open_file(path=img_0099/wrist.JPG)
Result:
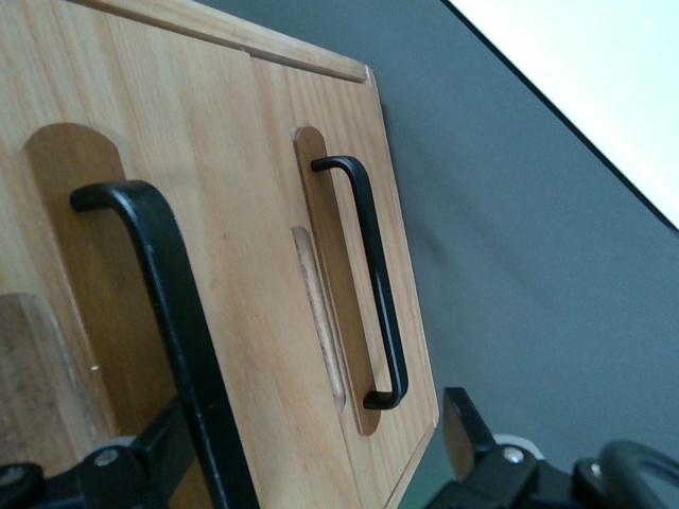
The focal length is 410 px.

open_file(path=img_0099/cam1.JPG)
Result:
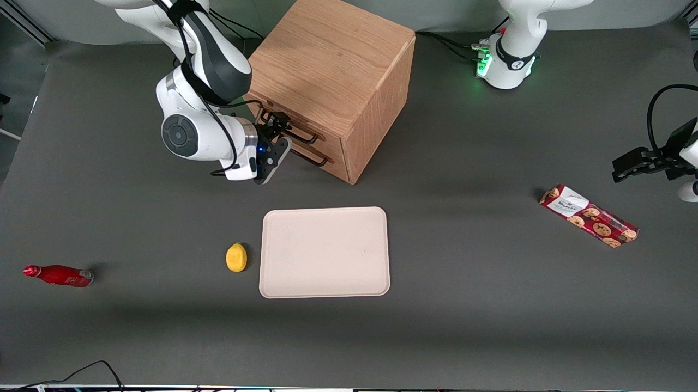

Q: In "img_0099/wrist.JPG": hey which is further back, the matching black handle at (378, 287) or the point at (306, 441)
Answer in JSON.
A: {"estimate": "matching black handle at (378, 287)"}
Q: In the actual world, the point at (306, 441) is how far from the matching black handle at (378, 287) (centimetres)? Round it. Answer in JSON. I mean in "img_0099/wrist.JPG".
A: {"estimate_cm": 10}
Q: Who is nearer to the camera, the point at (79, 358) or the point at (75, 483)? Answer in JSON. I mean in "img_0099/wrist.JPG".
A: {"estimate": "point at (75, 483)"}
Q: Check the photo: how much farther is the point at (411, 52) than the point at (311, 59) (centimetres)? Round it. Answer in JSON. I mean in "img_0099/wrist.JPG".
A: {"estimate_cm": 6}
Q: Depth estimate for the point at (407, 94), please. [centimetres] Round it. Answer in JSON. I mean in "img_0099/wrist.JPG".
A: {"estimate_cm": 34}
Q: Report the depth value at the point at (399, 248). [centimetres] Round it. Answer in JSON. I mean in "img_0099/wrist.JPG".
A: {"estimate_cm": 36}
